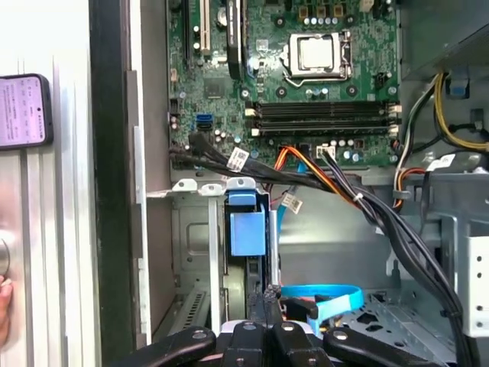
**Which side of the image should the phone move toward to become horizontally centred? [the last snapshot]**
right

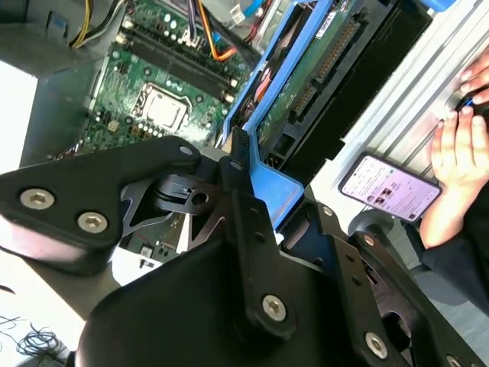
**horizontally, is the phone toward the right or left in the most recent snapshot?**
right

